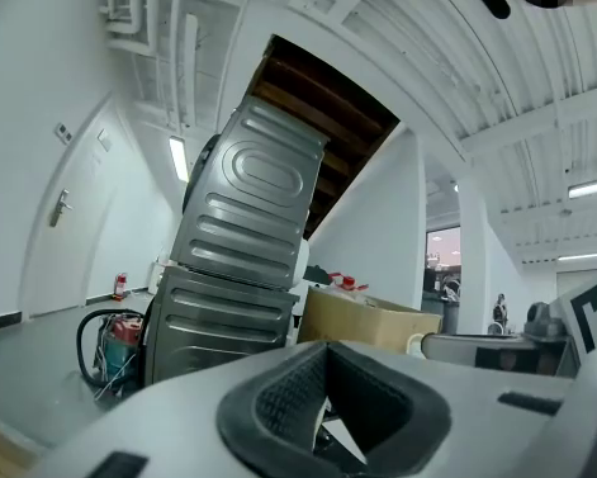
does the spot at pixel x=412, y=90 sit further than 500 millimetres away from the lens
(Y/N) -> Y
What depth does the camera see the spot at pixel x=184, y=373 at? -> I'd estimate 557 millimetres.
distance camera the spot at pixel x=401, y=90 -> 1102 millimetres.
